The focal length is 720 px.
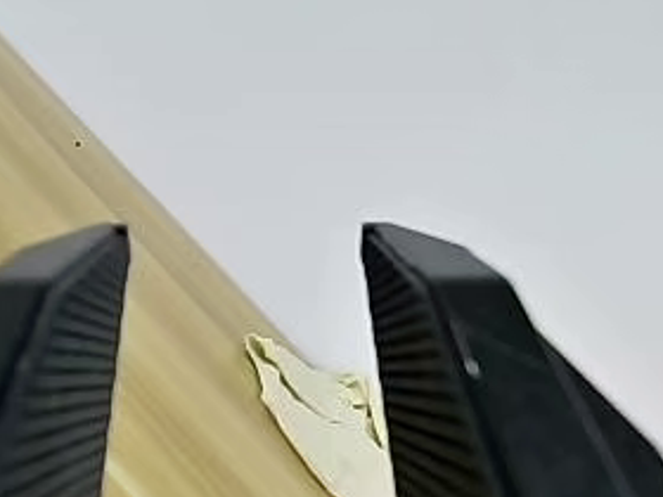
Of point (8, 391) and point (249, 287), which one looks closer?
point (8, 391)

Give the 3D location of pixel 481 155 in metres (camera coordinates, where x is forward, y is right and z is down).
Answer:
(0.707, 0.135, -0.088)

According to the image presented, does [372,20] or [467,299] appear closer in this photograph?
[467,299]

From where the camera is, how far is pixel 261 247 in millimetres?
719

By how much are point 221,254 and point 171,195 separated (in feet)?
0.260

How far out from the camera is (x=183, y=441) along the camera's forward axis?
17.80 inches

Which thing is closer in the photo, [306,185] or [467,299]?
[467,299]

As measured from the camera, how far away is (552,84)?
701mm

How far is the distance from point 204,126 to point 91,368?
65.3cm

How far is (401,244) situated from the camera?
0.291 ft

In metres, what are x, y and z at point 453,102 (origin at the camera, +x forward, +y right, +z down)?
(0.702, 0.111, -0.137)

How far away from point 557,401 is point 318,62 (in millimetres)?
660

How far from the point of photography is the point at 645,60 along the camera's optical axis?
0.699 metres

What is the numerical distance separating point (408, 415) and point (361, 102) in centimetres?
64.3

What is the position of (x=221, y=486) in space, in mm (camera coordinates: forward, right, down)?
(451, -68, 146)

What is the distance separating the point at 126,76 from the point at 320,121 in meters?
0.203

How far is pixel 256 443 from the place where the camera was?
53.5cm

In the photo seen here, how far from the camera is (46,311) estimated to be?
0.067m

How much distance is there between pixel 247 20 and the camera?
2.283 feet

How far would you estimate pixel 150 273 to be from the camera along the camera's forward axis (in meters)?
0.612

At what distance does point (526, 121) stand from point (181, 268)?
34.5cm
